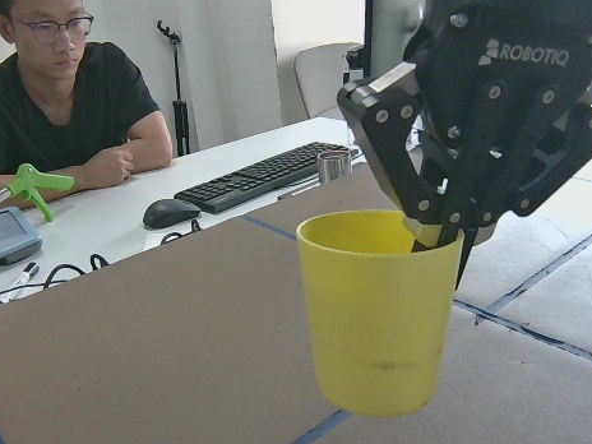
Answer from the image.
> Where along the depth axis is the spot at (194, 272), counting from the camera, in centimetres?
69.4 cm
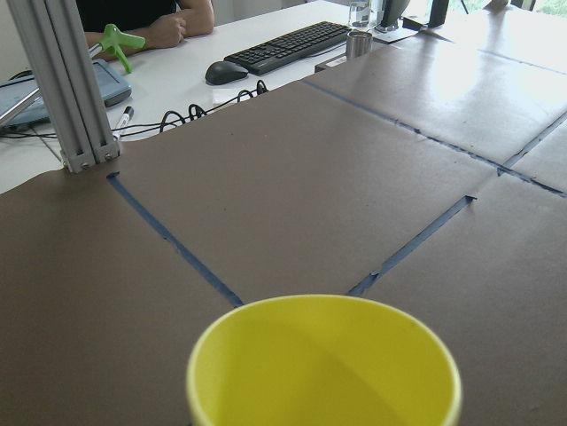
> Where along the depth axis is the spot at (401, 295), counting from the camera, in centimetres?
39.0 cm
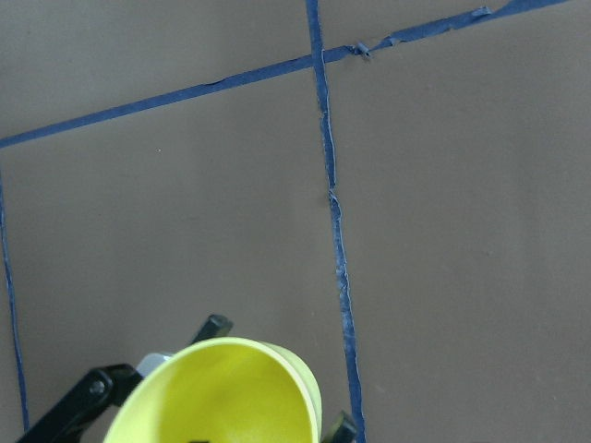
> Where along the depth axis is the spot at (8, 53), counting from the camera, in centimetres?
47.8 cm
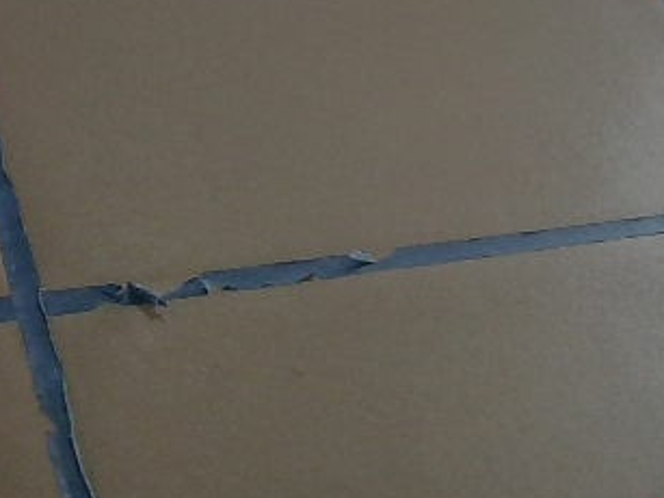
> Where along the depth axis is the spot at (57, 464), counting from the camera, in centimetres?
30.0 cm
